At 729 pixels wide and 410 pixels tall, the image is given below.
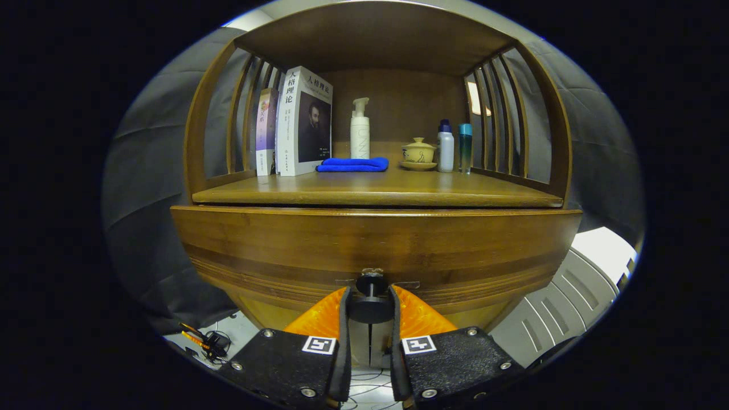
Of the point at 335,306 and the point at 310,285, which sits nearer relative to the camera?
the point at 335,306

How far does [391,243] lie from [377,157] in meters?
0.384

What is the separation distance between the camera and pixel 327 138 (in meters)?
0.412

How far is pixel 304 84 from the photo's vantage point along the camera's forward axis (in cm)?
26.3

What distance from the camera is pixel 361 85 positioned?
0.412 m

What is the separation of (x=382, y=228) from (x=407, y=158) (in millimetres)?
287

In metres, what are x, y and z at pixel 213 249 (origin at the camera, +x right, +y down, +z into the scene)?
(-0.199, 0.053, 0.171)

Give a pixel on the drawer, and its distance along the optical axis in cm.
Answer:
(376, 245), 14.9 cm

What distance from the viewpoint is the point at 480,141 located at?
400 mm

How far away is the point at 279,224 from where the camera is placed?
0.150m

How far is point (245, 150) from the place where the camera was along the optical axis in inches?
11.62

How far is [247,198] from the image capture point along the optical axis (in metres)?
0.168

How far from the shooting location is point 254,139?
31.2 centimetres

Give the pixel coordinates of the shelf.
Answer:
(376, 191)

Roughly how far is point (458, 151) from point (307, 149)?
1.202 ft

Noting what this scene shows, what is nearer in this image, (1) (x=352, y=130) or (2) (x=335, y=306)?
(2) (x=335, y=306)

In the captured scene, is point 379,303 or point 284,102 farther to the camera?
point 284,102

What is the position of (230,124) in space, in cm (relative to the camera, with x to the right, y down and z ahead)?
(-25.6, -18.7, 23.4)

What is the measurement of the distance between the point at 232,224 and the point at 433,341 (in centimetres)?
20.2
